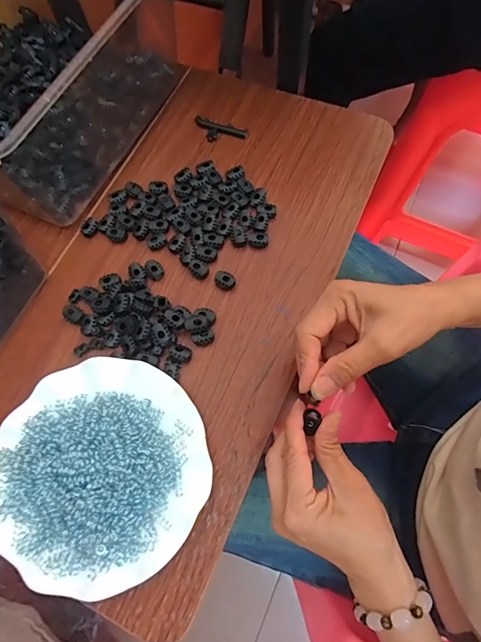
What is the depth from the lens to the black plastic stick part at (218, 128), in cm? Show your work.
Edge pixels: (194, 121), (247, 136)
Actual span parallel to the image plane ~ 6.9 cm
Span in the image = sqrt((247 - 194)**2 + (136 - 121)**2) = 55 px
Focal length ~ 380 px
Depth = focal length * actual span / span in the image = 380 * 6.9 / 55 = 47.7 cm
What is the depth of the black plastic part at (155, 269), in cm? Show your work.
Edge pixels: (154, 260), (154, 281)
Actual span parallel to the image plane ~ 2.3 cm
Span in the image = 281 - 260 = 21 px
Depth = focal length * actual span / span in the image = 380 * 2.3 / 21 = 41.6 cm
